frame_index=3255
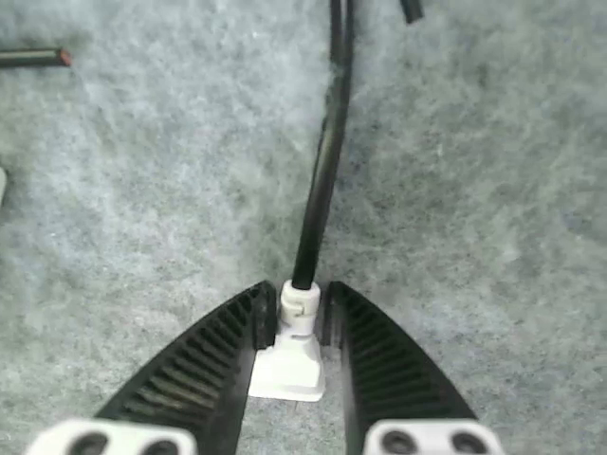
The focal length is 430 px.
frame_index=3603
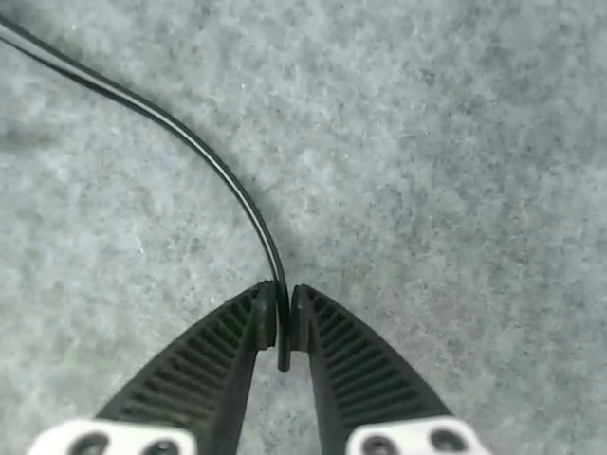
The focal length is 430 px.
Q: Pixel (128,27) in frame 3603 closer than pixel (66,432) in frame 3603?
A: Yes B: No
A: B
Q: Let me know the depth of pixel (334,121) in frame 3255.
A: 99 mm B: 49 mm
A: A
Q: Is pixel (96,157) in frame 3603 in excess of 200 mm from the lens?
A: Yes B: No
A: B
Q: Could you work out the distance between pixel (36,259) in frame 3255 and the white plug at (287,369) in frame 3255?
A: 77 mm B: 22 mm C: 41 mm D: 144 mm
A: A
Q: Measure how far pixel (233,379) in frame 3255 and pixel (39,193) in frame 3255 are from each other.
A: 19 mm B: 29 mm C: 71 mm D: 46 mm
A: C
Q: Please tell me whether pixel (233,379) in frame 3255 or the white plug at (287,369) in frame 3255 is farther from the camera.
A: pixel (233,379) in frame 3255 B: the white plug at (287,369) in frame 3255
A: B
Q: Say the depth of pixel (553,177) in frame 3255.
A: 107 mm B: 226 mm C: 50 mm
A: A
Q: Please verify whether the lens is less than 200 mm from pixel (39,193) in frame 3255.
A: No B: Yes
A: B
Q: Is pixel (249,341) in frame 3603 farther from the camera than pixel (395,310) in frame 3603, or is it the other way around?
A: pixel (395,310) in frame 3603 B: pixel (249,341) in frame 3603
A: A
